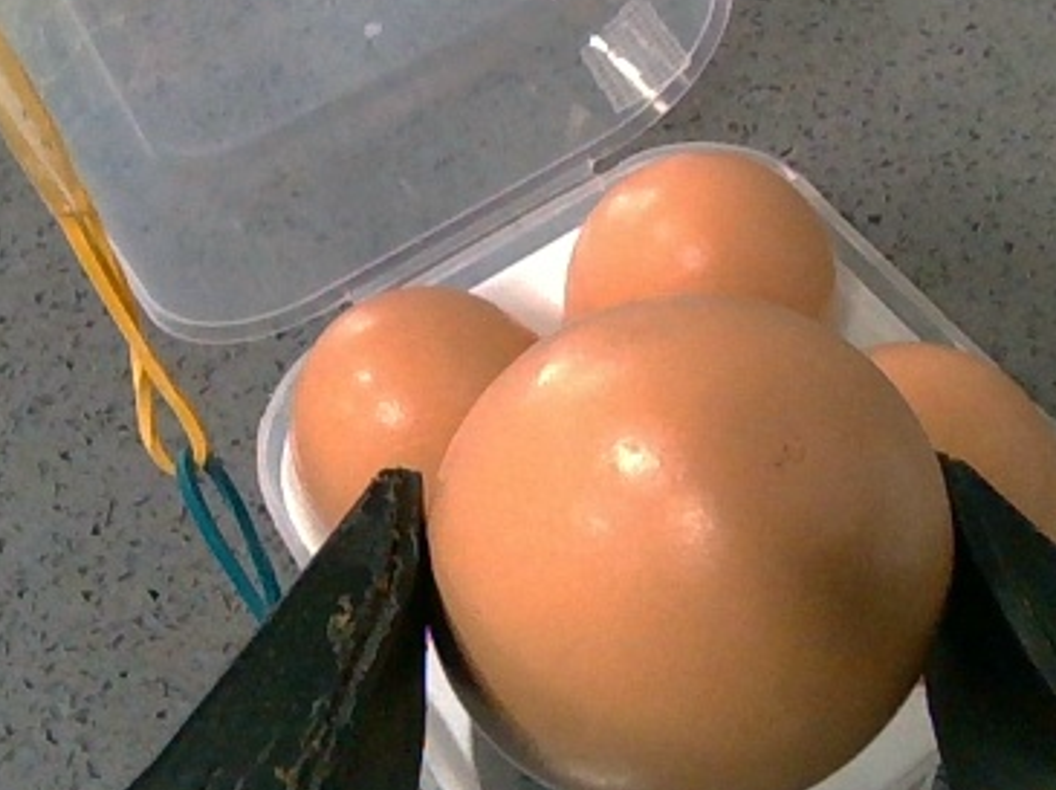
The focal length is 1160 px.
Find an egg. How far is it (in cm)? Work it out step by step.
Location: (695, 542)
Endpoints: (439, 578), (949, 538)
Apparent span = √((949 − 439)² + (578 − 538)²) = 512 px
True span ≈ 3.8 cm
Distance = focal length × true span ÷ apparent span = 1160 × 3.8 ÷ 512 = 8.6 cm
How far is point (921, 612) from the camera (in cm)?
8.3
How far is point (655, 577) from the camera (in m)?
0.080
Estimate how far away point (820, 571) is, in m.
0.080
